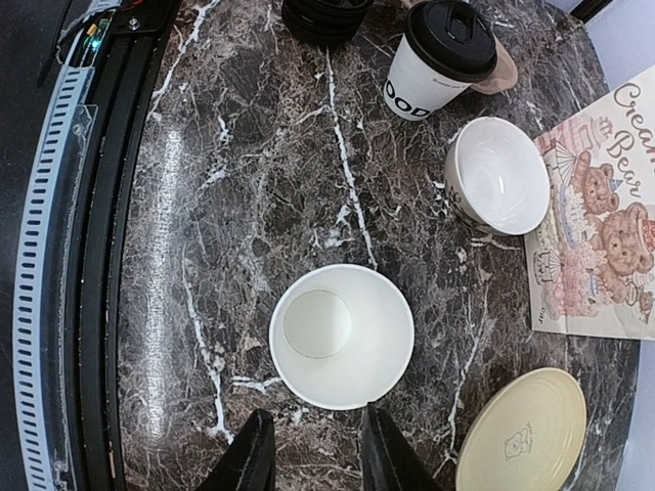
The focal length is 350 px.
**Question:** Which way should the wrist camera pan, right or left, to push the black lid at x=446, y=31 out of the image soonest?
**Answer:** Left.

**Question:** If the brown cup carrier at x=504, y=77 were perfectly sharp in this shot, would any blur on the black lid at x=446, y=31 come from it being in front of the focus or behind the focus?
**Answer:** In front of the focus.

